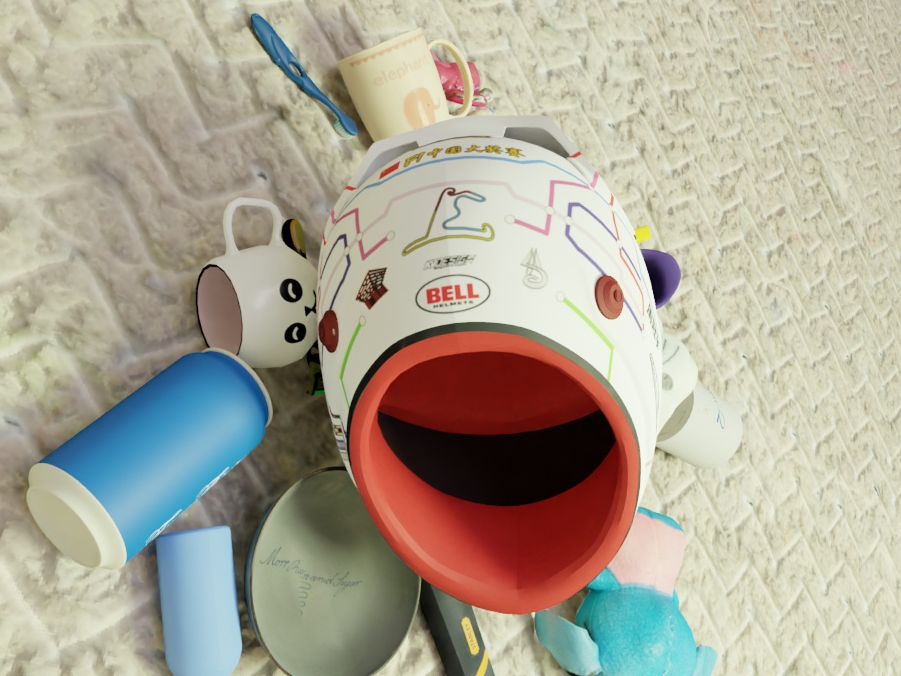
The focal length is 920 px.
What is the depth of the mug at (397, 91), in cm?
82.5
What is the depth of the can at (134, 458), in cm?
58.2
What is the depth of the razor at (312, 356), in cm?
73.1
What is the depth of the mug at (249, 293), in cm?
65.8
